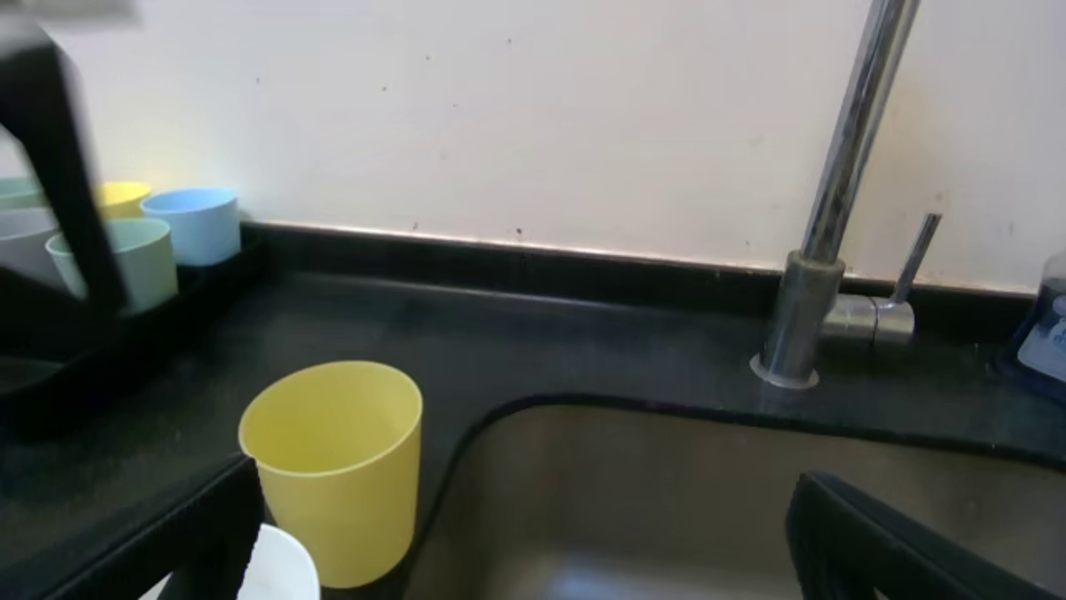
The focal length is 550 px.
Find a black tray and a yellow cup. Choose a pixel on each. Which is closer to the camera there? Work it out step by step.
Black tray: at (79, 359), depth ~ 34.1 cm
Yellow cup: at (330, 424), depth ~ 27.1 cm
Compare the depths: 27.1 < 34.1
Answer: yellow cup
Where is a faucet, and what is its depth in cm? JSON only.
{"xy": [816, 314], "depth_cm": 37.6}
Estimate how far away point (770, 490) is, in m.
0.374
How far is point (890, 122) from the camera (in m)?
0.420
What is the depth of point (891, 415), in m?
0.381
